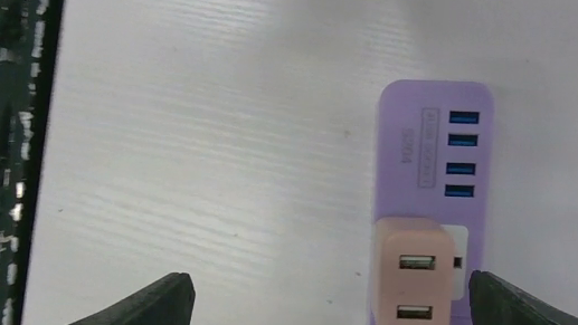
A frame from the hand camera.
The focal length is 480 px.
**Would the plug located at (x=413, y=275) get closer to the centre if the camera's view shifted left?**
no

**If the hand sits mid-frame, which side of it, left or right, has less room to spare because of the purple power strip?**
right

